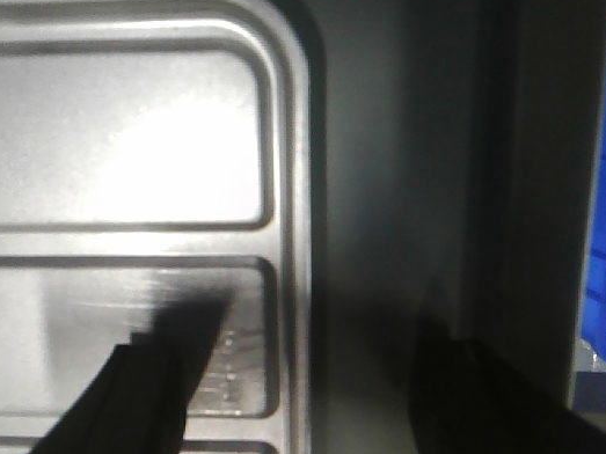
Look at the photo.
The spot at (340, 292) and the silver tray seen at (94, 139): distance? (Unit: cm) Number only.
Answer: 6.2
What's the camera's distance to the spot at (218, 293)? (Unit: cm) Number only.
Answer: 12.5
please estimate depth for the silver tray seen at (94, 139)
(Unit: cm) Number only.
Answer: 11.6
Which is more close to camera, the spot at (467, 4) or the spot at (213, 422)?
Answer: spot at (467, 4)
